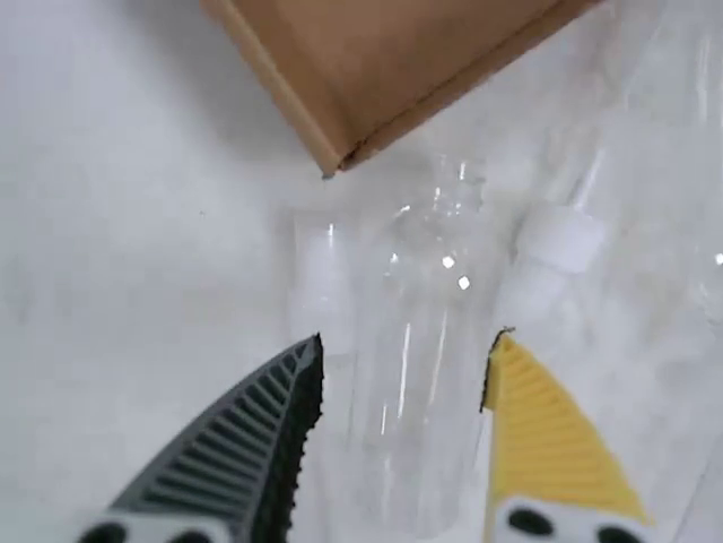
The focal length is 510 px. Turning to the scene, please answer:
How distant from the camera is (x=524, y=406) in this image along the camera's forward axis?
10.2 centimetres

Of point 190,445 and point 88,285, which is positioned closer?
point 190,445

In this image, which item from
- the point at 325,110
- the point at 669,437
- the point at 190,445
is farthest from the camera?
the point at 669,437

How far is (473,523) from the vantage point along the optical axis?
0.669 feet

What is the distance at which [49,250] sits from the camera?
0.604 feet

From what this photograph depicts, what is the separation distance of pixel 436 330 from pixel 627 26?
0.111 metres

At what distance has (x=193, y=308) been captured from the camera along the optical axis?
0.608 ft

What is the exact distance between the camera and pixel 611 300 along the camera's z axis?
176 mm

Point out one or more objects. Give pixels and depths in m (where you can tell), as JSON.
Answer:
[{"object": "clear bottle", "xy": [414, 385]}, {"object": "box", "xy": [384, 69], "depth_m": 0.159}]

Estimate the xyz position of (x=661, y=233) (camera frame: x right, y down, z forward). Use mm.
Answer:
(98, -13, 169)

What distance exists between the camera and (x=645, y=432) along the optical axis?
0.618 feet

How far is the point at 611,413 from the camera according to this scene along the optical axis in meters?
0.187

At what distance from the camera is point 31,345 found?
0.642 feet

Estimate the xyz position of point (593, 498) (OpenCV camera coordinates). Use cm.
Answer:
(3.6, 3.5, 8.0)

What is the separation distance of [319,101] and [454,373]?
4.11 inches

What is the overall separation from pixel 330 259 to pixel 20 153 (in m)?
0.112

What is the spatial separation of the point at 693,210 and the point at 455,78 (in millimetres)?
88
